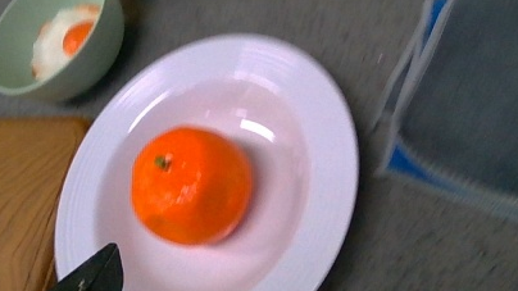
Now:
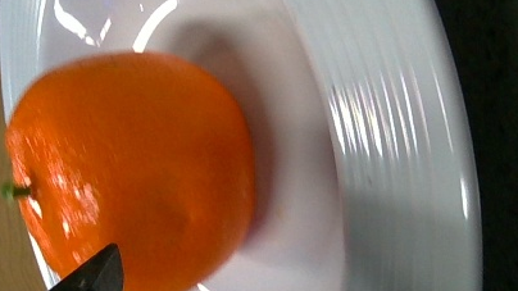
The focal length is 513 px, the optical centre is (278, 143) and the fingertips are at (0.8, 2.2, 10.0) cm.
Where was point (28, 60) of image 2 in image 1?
[128, 119]
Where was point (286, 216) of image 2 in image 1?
[254, 227]
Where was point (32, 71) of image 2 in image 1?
[128, 125]
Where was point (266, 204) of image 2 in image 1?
[243, 223]
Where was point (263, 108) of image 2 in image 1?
[259, 181]
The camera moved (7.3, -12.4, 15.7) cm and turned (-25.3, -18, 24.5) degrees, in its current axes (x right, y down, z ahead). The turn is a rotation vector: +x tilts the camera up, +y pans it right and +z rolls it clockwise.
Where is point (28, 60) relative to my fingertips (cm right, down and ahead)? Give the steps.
In image 1: (128, 119)
Lens distortion: small
Corrected for the turn = (128, 119) rotated by (25.3, 18, -24.5) degrees = (237, -80)
Parallax in x = 237 - 28 = 209 px
Pixels from centre = 237 - 278 = -41 px
Depth = (focal length · move right - pixels from centre · move ahead) / parallax = (513 · 7.3 - (-41) · 15.7) / 209 = (3744.9 - (-643.7)) / 209 = 4388.6 / 209 = 21.0 cm
Right of the camera = (x - centre x) · depth / focal length = (28 - 278) · 21.0 / 513 = -10.2 cm
Down from the camera = (y - centre y) · depth / focal length = (60 - 143) · 21.0 / 513 = -3.4 cm
From the fingertips = (right, down, depth) - fingertips = (-10.2, -3.4, 21.0) - (0.8, 2.2, 10.0) = (-11.0, -5.6, 11.0) cm
Would closing now pinch that exact spot? no
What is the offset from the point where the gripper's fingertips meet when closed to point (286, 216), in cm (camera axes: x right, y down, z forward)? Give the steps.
In image 1: (254, 227)
Lens distortion: small
Corrected for the turn = (254, 227) rotated by (25.3, 18, -24.5) degrees = (407, -34)
Parallax in y = -34 - 216 = -250 px
Pixels from centre = -34 - 143 = -177 px
Depth = (focal length · move down - pixels from centre · move ahead) / parallax = (513 · (-12.4) - (-177) · 15.7) / (-250) = (-6361.2 - (-2778.9)) / (-250) = -3582.3 / (-250) = 14.3 cm
Right of the camera = (x - centre x) · depth / focal length = (286 - 278) · 14.3 / 513 = 0.2 cm
Down from the camera = (y - centre y) · depth / focal length = (216 - 143) · 14.3 / 513 = 2.0 cm
From the fingertips = (right, down, depth) - fingertips = (0.2, 2.0, 14.3) - (0.8, 2.2, 10.0) = (-0.6, -0.2, 4.3) cm
Would closing now pinch that exact spot? no
